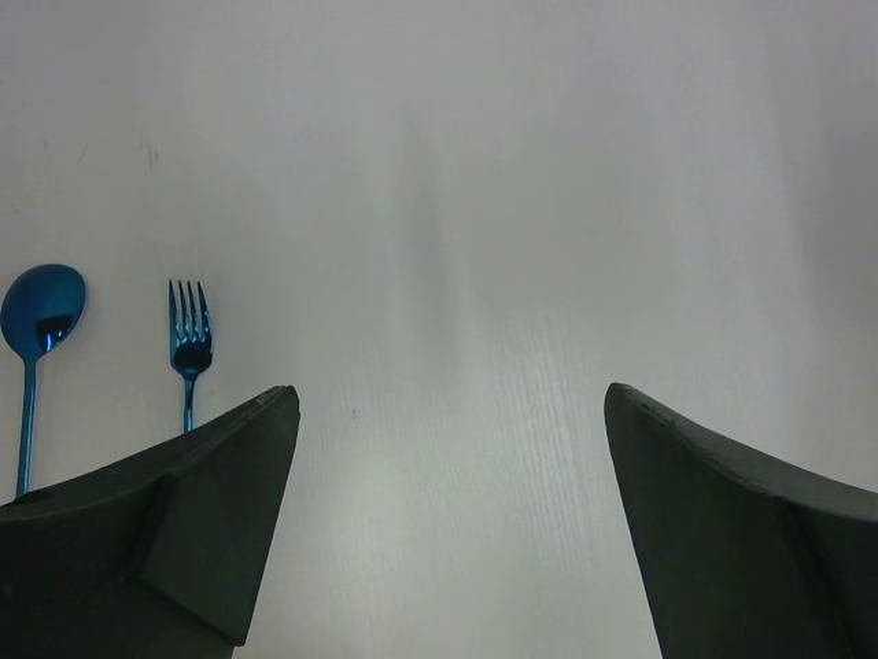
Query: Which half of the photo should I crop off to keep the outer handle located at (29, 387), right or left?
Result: Right.
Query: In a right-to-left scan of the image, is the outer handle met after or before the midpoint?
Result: After.
